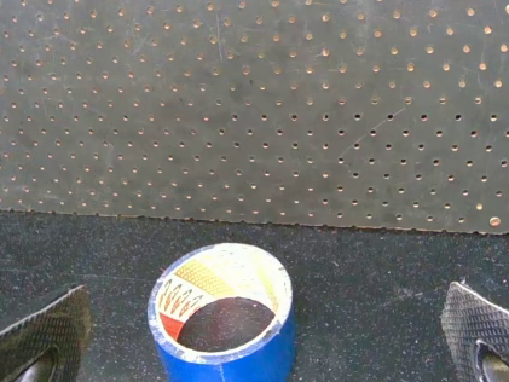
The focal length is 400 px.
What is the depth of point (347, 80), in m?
0.316
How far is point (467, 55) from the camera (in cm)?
29.5
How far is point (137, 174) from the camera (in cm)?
38.2
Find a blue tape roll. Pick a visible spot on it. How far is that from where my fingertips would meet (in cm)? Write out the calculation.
Where the fingertips would meet: pixel (268, 289), depth: about 9.9 cm
Blue tape roll: pixel (227, 266), depth: about 27.2 cm
Forward = object depth - fingertip depth = 27.2 - 9.9 = 17.3 cm
Right of the fingertips: about -2.7 cm
Down from the fingertips: about 3.7 cm
Total distance = sqrt(forward^2 + right^2 + down^2) = sqrt(17.3^2 + (-2.7)^2 + 3.7^2) = 17.9 cm
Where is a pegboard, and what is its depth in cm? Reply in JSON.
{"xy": [405, 90], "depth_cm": 31.1}
